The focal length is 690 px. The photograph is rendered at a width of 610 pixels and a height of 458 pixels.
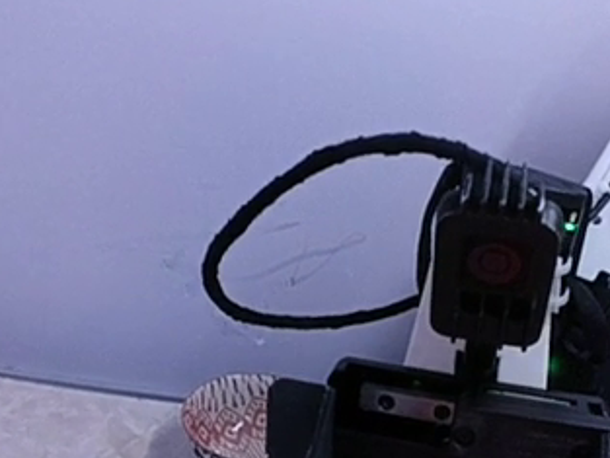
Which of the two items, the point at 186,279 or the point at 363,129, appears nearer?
the point at 363,129

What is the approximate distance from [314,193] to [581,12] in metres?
0.292

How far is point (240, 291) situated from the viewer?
667mm

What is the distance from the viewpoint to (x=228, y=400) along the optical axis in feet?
1.809

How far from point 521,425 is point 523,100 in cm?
43.9

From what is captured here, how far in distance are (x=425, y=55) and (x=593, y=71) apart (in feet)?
0.505

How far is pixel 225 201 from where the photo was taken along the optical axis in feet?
2.093

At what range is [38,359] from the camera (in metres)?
0.708

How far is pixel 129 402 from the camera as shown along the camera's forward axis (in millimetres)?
608

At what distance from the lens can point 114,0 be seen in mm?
582

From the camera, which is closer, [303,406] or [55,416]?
[303,406]

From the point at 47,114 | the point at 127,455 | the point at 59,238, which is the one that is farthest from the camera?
the point at 59,238

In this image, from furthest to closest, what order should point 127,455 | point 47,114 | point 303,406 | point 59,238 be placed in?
point 59,238 → point 47,114 → point 127,455 → point 303,406

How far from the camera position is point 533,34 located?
56.8 centimetres

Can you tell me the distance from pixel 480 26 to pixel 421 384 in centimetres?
42.5

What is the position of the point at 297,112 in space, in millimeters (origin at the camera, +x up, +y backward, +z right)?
(103, -607, -8)

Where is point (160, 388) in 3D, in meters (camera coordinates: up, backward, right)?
(-0.166, -0.710, -0.156)

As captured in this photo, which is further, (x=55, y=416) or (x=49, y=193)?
(x=49, y=193)

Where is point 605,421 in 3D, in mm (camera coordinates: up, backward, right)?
(-63, -203, 97)

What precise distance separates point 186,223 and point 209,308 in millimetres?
90

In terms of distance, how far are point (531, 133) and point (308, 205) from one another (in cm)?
21.4

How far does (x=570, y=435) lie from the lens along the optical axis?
8.00 inches

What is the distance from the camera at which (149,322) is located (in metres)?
0.685
